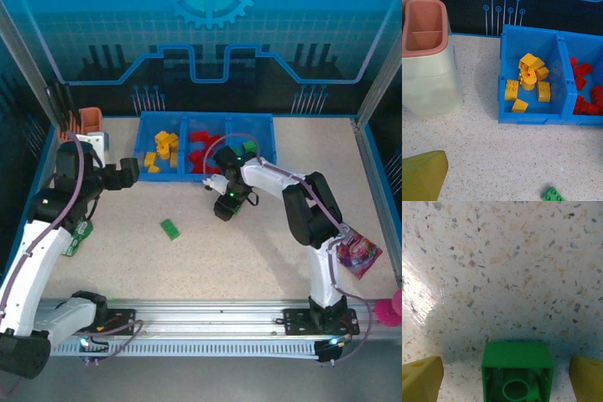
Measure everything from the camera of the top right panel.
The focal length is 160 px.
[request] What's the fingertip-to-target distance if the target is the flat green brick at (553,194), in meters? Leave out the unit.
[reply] 0.285
